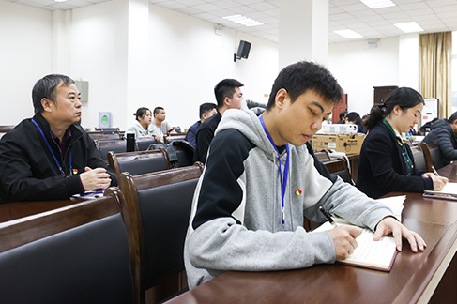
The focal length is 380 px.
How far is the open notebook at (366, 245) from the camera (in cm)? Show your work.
Edge pixels: (312, 231), (394, 259)
Physical size ≈ 22.0 cm
Size in the image = √((394 - 312)² + (259 - 231)²) = 87 px
Depth = focal length × physical size / size in the image = 380 × 22.0 / 87 = 96.1 cm
